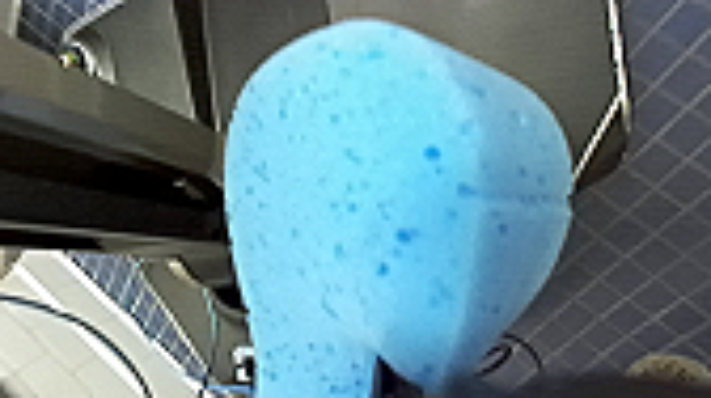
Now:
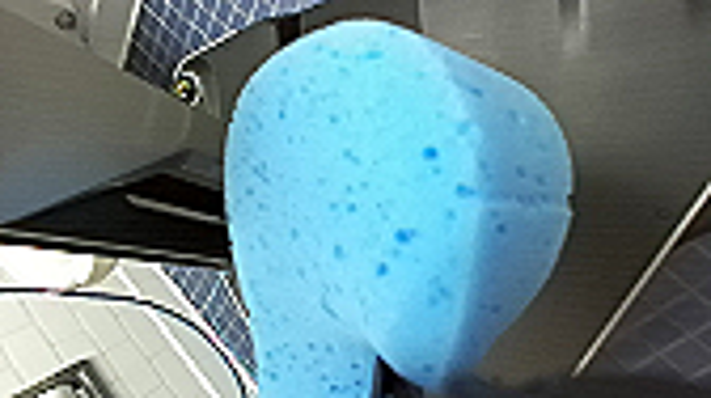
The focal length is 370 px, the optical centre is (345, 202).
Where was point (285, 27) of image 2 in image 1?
out of view
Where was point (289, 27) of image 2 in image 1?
out of view
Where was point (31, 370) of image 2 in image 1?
out of view
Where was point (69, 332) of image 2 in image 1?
out of view
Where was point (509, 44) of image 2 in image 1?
out of view
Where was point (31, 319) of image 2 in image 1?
out of view
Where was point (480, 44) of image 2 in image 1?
out of view
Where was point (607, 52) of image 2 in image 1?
out of view
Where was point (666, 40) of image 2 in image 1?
out of view
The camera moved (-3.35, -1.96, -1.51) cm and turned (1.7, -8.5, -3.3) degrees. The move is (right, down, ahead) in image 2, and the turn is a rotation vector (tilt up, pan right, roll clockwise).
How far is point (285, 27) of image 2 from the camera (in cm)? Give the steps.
Same point in image 1: out of view, so can't triangulate
Depth ~ 49.5 cm
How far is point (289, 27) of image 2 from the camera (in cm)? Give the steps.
Same point in image 1: out of view, so can't triangulate
Depth ~ 49.9 cm
